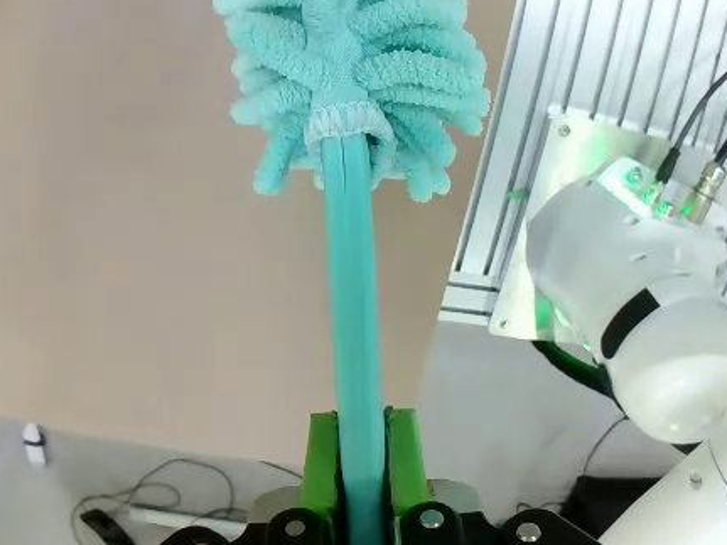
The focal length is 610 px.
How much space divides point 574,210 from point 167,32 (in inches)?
14.49

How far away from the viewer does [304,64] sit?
11.4 cm

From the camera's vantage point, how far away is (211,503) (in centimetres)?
180.5

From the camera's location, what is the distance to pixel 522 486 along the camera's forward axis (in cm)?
178.6

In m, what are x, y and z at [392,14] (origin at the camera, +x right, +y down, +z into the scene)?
(0.006, -0.051, 0.114)

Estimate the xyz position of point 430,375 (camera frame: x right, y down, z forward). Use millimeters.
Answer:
(175, 263, 1553)

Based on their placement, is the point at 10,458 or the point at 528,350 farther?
the point at 10,458

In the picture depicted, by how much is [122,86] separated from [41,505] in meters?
1.985

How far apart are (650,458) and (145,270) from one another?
5.929 feet

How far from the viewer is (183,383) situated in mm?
484

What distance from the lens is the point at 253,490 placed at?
176.8cm

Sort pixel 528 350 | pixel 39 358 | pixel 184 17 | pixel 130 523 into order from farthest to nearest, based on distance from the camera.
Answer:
pixel 130 523 > pixel 528 350 > pixel 39 358 > pixel 184 17

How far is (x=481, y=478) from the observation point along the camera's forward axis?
176.0 centimetres

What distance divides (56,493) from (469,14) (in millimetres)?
2026

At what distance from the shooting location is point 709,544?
272 mm

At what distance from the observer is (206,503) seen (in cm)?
180.5

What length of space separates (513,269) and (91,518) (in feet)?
6.076

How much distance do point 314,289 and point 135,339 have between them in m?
0.151

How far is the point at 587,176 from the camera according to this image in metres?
0.541

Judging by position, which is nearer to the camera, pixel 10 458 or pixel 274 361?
pixel 274 361

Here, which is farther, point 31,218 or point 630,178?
point 630,178

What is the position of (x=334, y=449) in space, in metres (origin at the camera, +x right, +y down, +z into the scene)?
(-0.006, 0.038, 0.126)

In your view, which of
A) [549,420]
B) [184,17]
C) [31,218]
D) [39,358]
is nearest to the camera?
[184,17]
